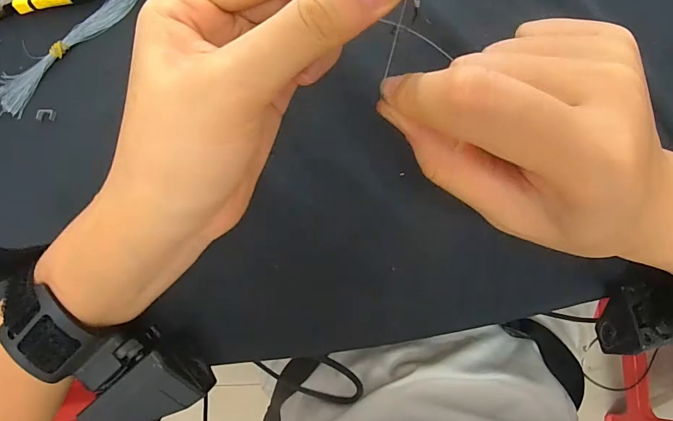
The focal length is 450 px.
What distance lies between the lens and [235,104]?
11.1cm

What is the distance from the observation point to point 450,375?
0.319 metres

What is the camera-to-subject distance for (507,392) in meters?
0.313

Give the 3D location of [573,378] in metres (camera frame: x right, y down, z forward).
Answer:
(0.227, 0.156, 0.356)

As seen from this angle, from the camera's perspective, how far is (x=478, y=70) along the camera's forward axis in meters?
0.093

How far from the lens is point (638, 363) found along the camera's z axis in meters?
0.740

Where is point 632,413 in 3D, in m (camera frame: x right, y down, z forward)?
(0.673, 0.442, 0.755)

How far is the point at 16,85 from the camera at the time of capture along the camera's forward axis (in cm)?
23.2

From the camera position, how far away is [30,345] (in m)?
0.131

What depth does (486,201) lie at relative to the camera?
0.135 m

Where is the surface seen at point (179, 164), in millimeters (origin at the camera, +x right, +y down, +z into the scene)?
(-43, -13, 116)

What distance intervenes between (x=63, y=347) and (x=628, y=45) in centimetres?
21.8

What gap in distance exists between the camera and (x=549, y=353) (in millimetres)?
357
